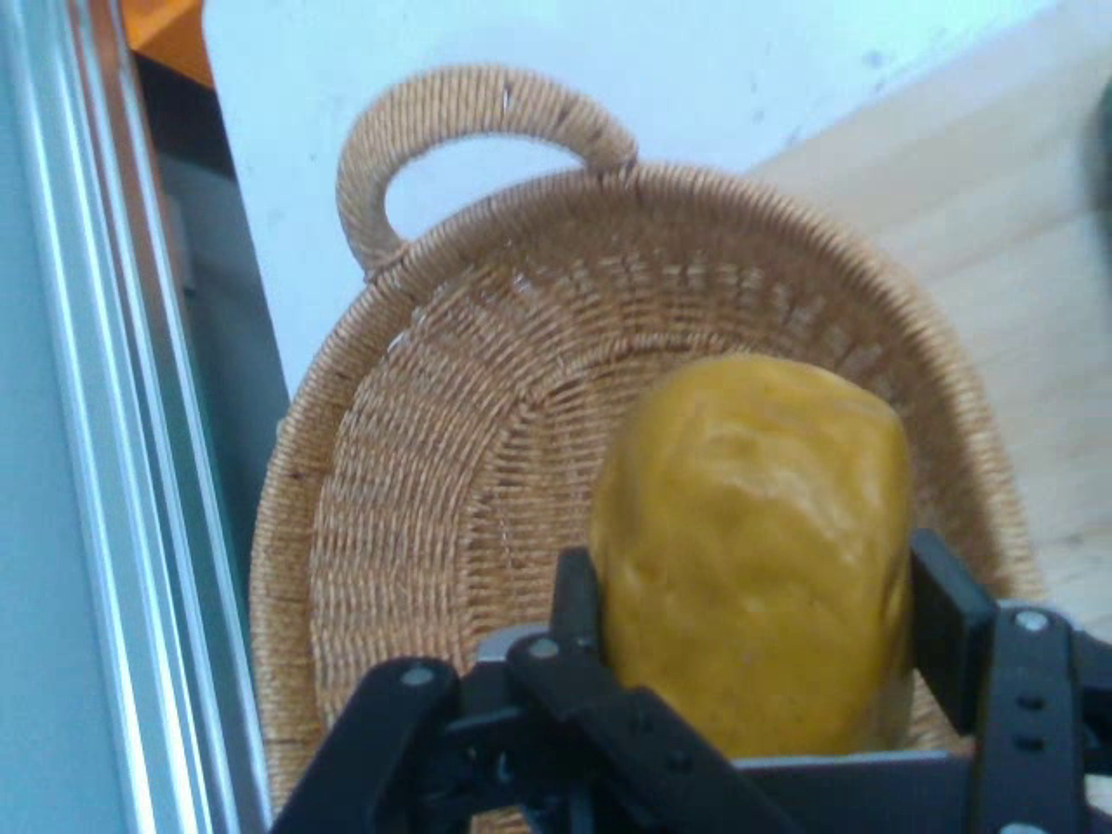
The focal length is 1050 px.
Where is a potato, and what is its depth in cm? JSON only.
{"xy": [754, 542], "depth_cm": 15.3}
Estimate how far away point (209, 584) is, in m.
0.527
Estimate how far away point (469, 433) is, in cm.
42.0
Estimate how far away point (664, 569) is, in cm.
15.8
